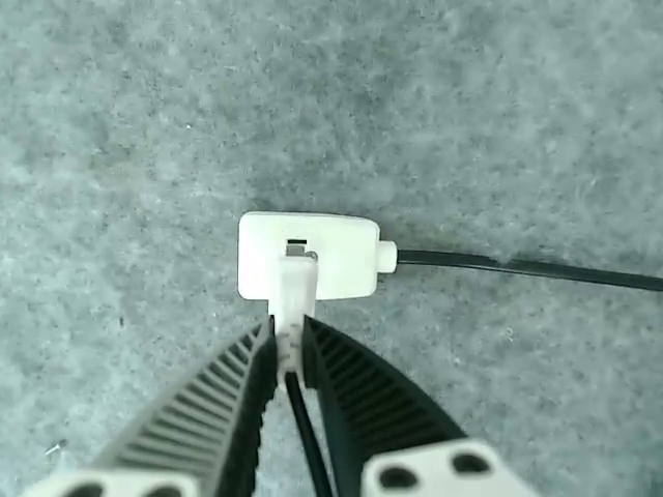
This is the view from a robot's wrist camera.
By my estimate, the point at (576, 25) is 6.1 in from the camera.
The point at (277, 39) is at a depth of 6.3 in.
The point at (442, 177) has a depth from the camera of 6.6 in.
Straight-line distance, the point at (277, 39) to the point at (315, 53): 0.5 in.
Straight-line distance, the point at (550, 296) to the point at (576, 25): 3.7 in.
